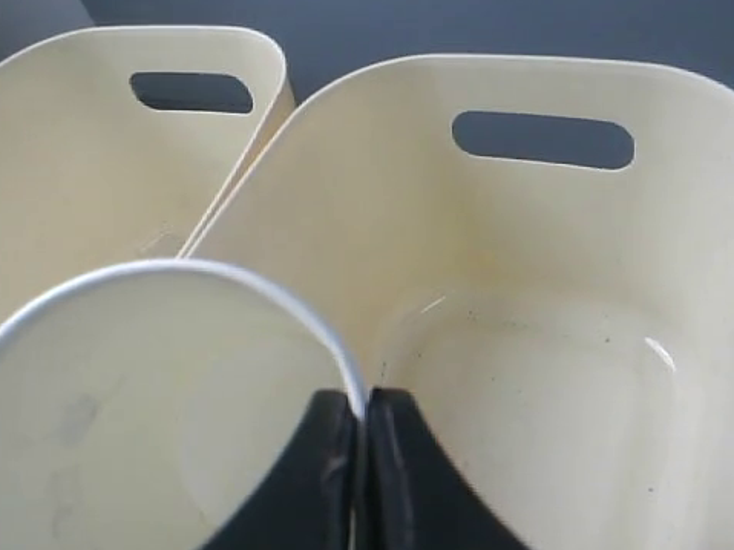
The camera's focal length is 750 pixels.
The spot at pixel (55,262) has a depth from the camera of 43.9 cm.
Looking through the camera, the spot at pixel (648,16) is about 61.7 cm away.
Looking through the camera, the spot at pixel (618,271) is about 35.3 cm away.
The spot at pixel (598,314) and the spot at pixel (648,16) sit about 35.9 cm from each other.
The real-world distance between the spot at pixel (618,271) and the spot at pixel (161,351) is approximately 25.5 cm.
